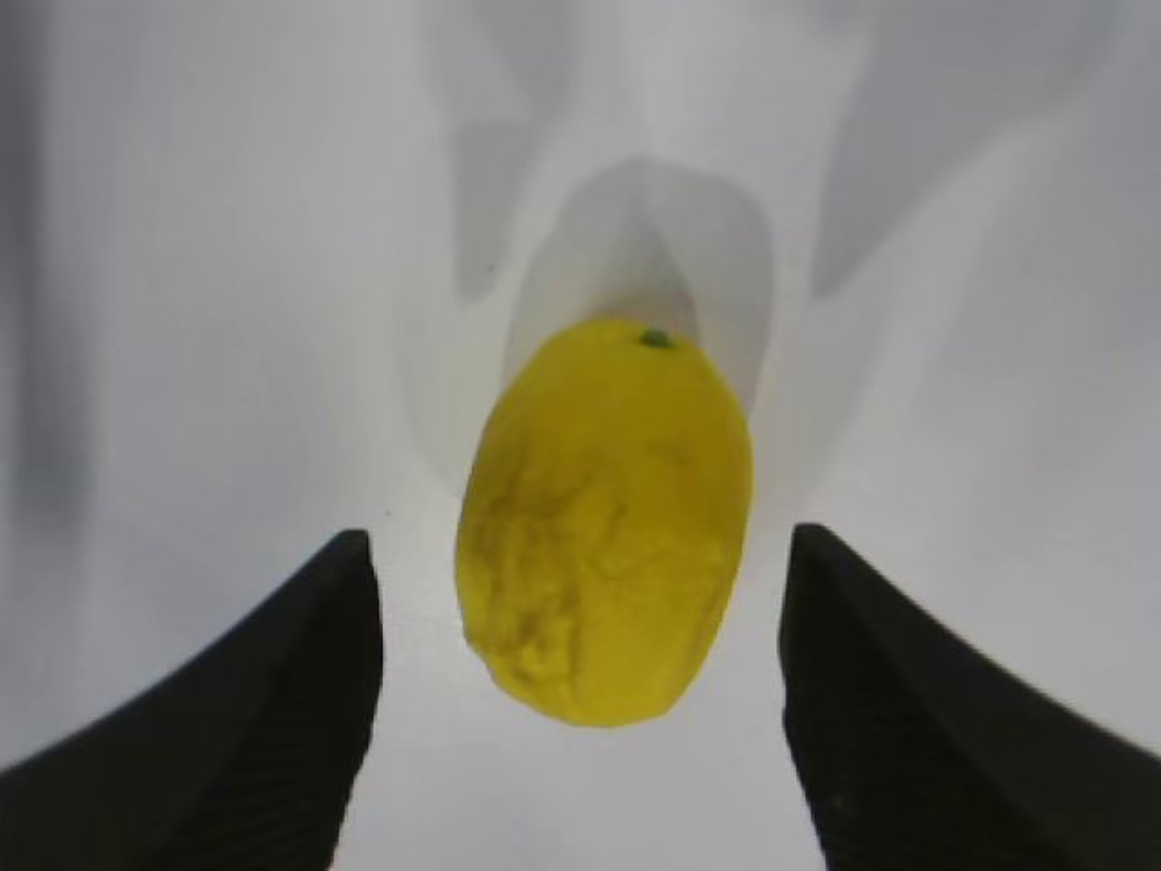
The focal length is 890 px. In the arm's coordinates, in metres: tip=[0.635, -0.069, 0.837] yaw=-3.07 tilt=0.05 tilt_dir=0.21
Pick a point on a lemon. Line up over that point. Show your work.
Lemon: pixel (610, 528)
Spot straight below the gripper: (577, 556)
Gap right in the image ≈ 0.005 m
Gap up in the image ≈ 0.004 m
Image right, in the arm's axes = (cos(yaw), sin(yaw)) = (cos(-3.07), sin(-3.07)) = (-0.997, -0.072)
Image up, in the arm's axes = (-sin(yaw), cos(yaw)) = (0.072, -0.997)
Move = gap right × image right + gap up × image up = 0.005 × (-0.997, -0.072) + 0.004 × (0.072, -0.997) = (-0.005, -0.004) m
Goal = tip + move = (0.635, -0.069) + (-0.005, -0.004) = (0.630, -0.073) m
Length of the move = √((-0.005)² + (-0.004)²) = 0.006 m
Lined up before moving (within 0.02 m)? 0.006 < 0.02, so yes
